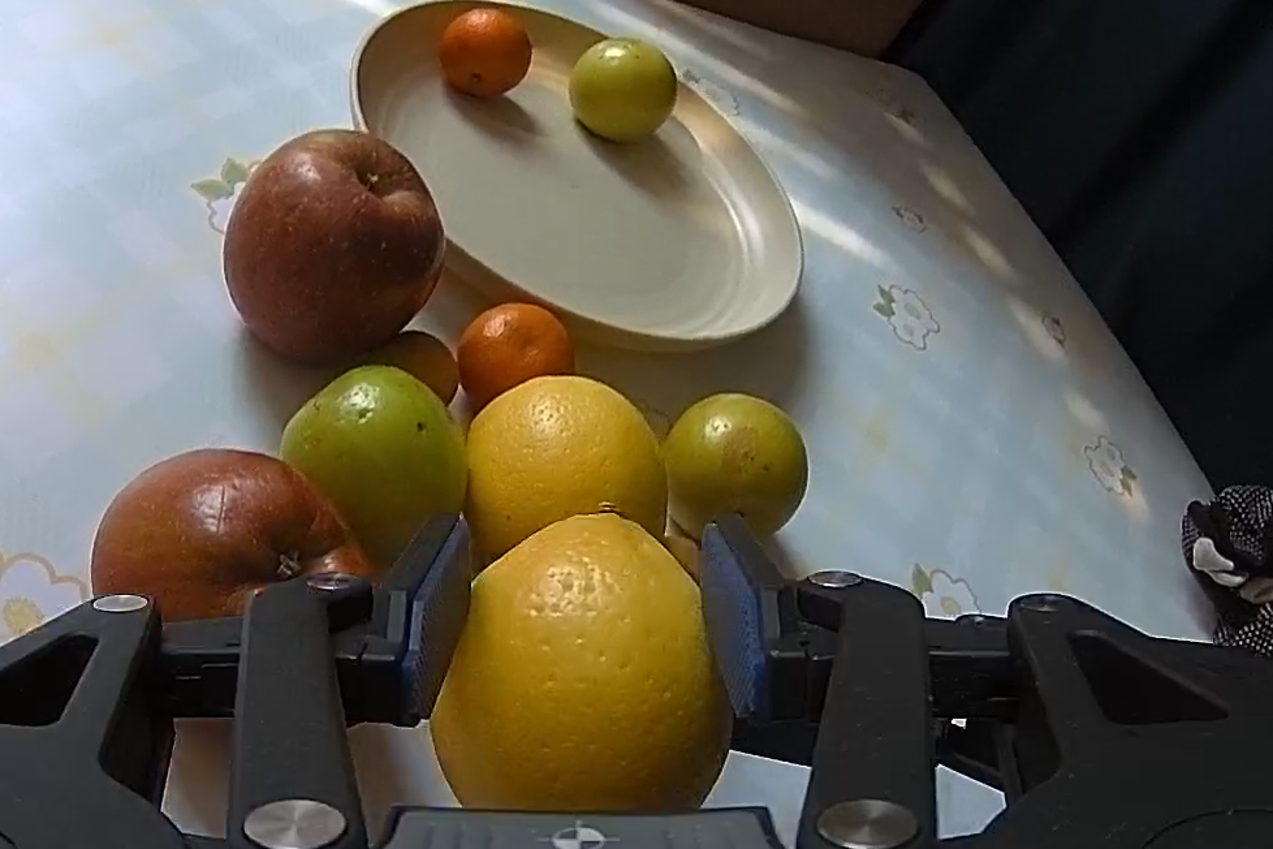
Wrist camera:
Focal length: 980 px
- nearer to lens (the yellow citrus at pixel <581, 699> / the red apple at pixel <335, 241>): the yellow citrus
- the red apple at pixel <335, 241> - width: 64 millimetres
- depth reading for the plate: 405 millimetres
